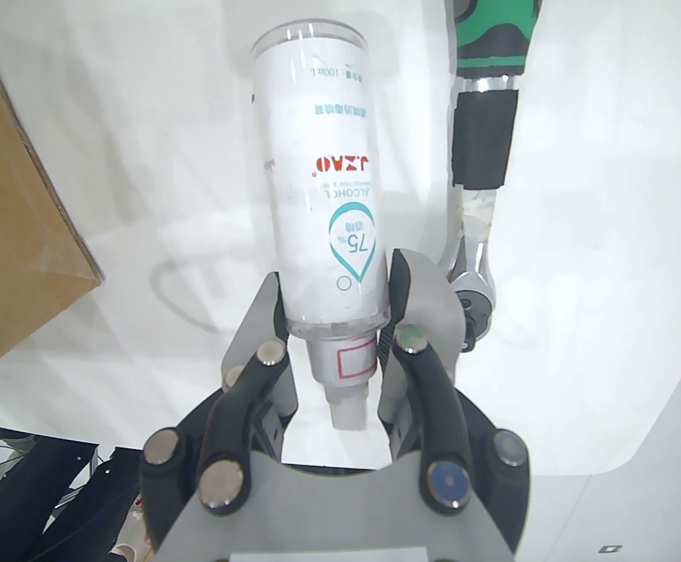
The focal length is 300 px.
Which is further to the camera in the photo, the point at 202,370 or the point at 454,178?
the point at 202,370

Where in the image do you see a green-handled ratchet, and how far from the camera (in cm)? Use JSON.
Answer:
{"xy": [483, 135], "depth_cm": 11.2}

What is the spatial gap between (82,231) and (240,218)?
0.107 meters

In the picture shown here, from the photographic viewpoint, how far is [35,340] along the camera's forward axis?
260mm

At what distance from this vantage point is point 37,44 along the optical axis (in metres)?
0.126

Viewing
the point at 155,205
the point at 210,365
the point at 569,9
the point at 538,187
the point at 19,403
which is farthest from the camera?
the point at 19,403

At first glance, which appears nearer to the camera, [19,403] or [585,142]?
[585,142]

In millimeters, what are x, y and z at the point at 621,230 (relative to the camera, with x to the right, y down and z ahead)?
(126, -22, 130)

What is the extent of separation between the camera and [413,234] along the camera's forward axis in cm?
15.1

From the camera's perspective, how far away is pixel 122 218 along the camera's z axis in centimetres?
17.3

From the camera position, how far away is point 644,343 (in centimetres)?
15.9

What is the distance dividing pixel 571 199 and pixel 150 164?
20.1 cm

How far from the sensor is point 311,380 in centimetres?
22.6

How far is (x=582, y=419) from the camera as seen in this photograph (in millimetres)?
198

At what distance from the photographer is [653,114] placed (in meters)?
0.104

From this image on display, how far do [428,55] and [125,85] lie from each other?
0.133 metres

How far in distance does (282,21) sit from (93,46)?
0.289ft

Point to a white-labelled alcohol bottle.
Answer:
[321,180]

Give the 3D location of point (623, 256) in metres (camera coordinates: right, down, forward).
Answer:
(0.132, -0.010, 0.136)
